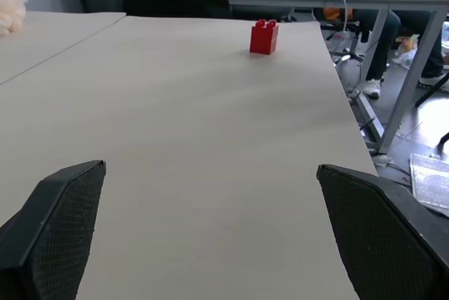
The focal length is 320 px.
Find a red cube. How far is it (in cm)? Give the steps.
Position in the image: (264, 32)
Edges: (261, 53), (266, 22)
Span in pixels = √((266 − 261)² + (53 − 22)²) = 31 px
Real span ≈ 4.6 cm
Distance from the camera = focal length × real span / span in pixels = 320 × 4.6 / 31 = 47.5 cm
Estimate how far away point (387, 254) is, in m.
0.07
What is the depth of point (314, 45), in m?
0.52
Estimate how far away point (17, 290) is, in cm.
5.8
